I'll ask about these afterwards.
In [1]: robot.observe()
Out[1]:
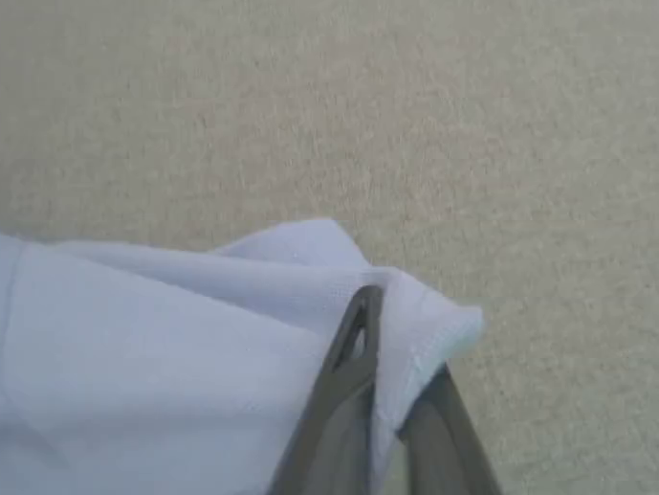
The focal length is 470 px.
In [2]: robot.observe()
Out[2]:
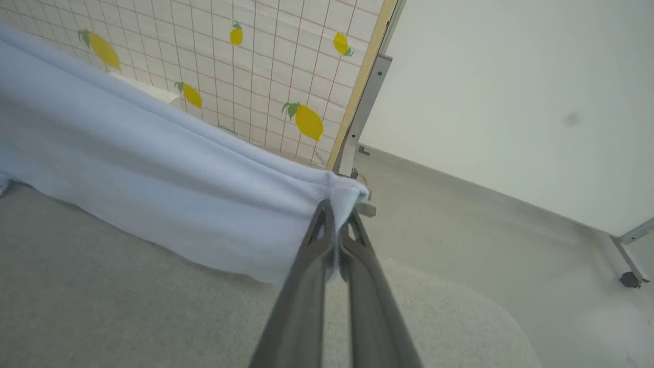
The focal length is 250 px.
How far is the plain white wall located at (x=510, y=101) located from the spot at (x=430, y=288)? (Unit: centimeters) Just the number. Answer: 67.1
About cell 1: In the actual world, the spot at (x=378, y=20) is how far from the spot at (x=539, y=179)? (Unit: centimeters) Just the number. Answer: 11.6
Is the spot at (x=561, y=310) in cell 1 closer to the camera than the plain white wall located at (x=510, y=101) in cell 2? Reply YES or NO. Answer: YES
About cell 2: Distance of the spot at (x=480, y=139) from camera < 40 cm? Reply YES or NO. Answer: NO
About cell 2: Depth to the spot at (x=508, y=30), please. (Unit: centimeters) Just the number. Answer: 59.2
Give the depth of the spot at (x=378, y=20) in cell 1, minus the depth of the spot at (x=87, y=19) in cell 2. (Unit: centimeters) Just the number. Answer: -36.8
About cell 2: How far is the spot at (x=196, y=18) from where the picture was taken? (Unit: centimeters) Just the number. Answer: 55.1
